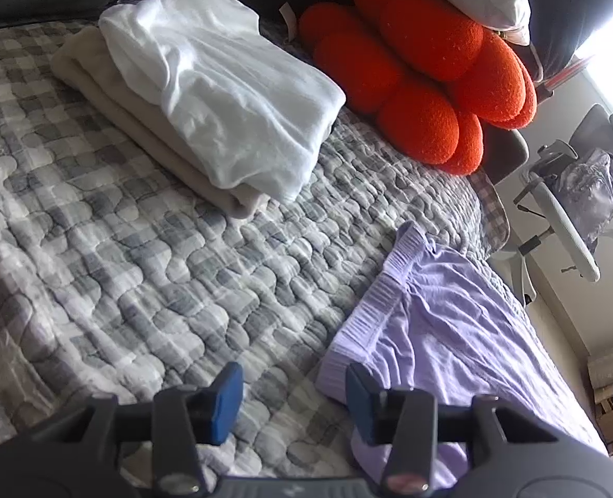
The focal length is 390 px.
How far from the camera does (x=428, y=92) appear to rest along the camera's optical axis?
0.48m

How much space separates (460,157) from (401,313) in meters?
0.36

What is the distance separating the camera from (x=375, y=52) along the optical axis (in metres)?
0.47

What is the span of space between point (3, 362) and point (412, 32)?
1.697ft

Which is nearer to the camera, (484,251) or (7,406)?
(7,406)

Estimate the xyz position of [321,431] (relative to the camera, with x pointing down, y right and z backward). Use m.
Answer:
(0.097, 0.008, -0.190)

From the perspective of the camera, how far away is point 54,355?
0.12 metres

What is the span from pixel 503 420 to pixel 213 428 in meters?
0.08

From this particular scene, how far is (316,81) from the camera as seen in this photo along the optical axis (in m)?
0.31

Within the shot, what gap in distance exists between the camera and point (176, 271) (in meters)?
0.20

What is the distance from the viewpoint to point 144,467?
0.11 meters

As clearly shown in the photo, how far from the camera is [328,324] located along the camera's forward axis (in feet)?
0.80

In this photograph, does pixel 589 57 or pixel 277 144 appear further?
pixel 589 57

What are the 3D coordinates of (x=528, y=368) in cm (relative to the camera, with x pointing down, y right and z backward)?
(12.8, 24.9, -36.7)

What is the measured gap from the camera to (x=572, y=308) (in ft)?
6.68

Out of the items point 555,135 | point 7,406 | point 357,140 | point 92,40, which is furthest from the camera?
point 555,135

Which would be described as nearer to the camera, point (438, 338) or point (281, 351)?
point (281, 351)

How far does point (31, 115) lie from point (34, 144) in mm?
30

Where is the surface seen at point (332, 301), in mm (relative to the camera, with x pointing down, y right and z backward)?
(36, 18, -263)

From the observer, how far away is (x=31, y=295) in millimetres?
123

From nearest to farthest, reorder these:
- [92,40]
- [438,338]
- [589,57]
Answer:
[92,40] < [438,338] < [589,57]

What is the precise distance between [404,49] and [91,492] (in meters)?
0.53

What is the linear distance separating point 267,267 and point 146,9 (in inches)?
7.70
